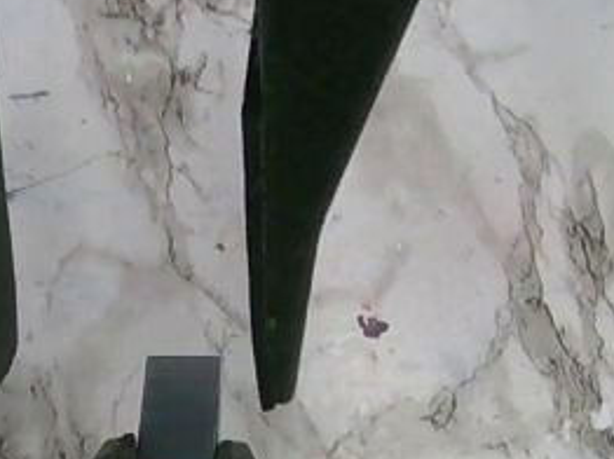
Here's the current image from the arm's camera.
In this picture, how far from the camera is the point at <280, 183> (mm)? 110
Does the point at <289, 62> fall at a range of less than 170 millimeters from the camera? yes
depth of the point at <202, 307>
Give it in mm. 281
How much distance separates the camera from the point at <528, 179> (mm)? 322
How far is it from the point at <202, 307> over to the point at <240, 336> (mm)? 15
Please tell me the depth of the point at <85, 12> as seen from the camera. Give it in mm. 319
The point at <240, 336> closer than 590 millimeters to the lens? yes
